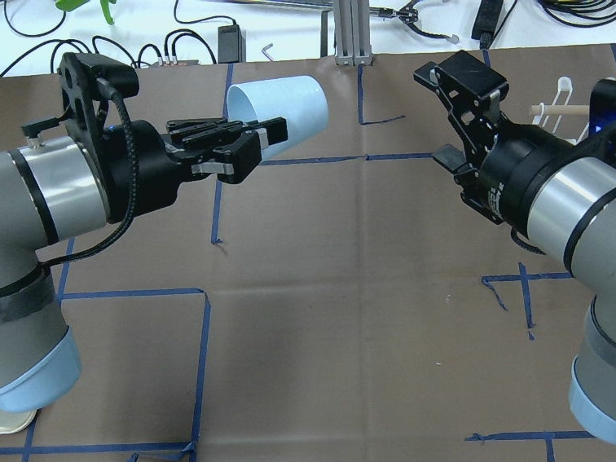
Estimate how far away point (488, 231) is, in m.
0.91
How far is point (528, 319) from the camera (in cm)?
84.5
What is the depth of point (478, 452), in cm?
77.3
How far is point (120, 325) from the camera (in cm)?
87.8
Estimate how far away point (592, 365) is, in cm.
41.4
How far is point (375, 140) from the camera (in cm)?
99.5
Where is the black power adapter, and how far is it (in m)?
(231, 42), 1.204 m
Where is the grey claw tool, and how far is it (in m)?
(408, 14), 1.209 m
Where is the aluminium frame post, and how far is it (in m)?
(353, 47), 1.032 m
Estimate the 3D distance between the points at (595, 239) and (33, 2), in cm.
144.3
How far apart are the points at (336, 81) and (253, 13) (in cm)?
35.1
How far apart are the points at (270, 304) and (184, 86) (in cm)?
49.5
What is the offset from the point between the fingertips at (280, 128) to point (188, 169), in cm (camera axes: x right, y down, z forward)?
-6.6, 5.8, -8.3
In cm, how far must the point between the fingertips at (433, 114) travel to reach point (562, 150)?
16.4
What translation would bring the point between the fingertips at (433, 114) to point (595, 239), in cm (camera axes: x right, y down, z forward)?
7.9, 13.6, -17.6
